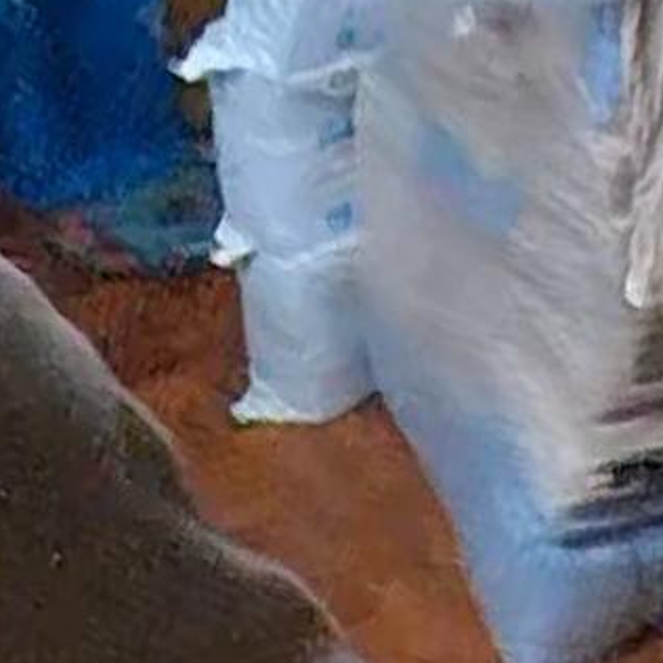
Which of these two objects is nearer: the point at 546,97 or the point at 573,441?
the point at 546,97

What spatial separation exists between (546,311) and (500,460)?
281mm

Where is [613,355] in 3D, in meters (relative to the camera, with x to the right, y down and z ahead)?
(0.280, 0.024, 1.542)

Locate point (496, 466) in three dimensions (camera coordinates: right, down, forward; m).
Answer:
(0.195, 0.160, 1.844)

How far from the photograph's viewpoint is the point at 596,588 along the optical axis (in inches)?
70.58

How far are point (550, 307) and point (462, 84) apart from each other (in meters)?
0.243

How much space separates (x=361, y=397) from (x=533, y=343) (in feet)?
1.513

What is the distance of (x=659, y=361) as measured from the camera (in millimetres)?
1530

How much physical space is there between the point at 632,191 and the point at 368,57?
17.45 inches

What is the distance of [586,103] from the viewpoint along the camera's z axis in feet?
4.508

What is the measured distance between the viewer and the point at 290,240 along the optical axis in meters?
2.042

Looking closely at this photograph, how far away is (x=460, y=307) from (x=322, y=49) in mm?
331

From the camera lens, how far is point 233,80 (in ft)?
6.390

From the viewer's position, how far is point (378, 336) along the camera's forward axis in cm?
199.2

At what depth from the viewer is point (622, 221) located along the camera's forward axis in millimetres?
1423

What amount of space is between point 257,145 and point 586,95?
69.8 cm

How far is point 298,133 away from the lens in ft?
6.292

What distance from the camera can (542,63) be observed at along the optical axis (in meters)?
1.409

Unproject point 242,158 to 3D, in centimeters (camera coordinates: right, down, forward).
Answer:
(-11.3, -22.2, 202.9)
